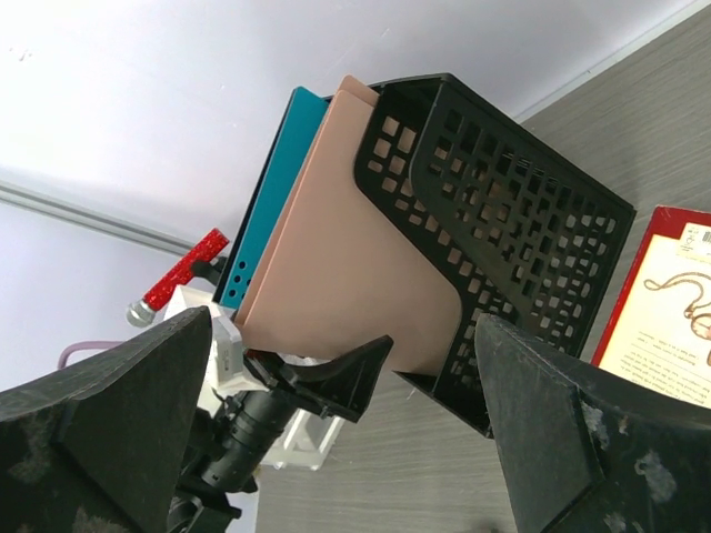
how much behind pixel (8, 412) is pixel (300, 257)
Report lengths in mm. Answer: 343 millimetres.
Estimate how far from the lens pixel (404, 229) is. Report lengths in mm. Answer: 439 millimetres.
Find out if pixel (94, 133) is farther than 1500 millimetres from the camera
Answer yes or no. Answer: No.
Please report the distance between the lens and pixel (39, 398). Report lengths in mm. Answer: 78 millimetres.
